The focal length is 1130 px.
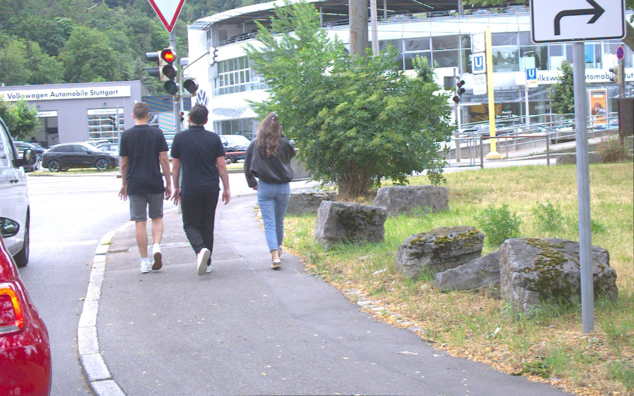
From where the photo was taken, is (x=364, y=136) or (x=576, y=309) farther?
(x=364, y=136)

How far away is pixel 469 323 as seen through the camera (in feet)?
26.5

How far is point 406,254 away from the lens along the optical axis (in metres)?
11.4

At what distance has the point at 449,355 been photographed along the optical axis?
299 inches

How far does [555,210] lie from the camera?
52.4 ft

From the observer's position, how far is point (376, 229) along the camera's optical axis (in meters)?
12.4

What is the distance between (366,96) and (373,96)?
14 centimetres

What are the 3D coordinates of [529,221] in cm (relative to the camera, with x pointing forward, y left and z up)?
(1513, -287, -36)

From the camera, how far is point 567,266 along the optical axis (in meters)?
7.88

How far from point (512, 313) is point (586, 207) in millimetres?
8115

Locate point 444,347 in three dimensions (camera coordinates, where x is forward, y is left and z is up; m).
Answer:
(7.92, -0.91, -1.07)

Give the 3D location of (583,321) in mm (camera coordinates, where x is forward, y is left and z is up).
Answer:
(7796, -1853, -873)

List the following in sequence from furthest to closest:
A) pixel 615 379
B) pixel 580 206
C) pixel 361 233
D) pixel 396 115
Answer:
pixel 396 115 > pixel 580 206 > pixel 361 233 > pixel 615 379

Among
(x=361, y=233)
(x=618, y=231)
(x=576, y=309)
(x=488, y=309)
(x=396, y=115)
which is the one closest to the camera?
(x=576, y=309)

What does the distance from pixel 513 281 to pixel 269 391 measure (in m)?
2.67

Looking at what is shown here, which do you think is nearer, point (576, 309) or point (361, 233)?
point (576, 309)

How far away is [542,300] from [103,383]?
9.95 ft

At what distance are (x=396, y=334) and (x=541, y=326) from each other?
1.12 meters

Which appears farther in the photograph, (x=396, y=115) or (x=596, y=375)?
(x=396, y=115)

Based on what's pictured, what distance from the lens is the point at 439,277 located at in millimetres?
9982

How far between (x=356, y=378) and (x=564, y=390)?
1256mm

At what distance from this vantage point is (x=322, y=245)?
1267 centimetres

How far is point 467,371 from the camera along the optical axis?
7.10m
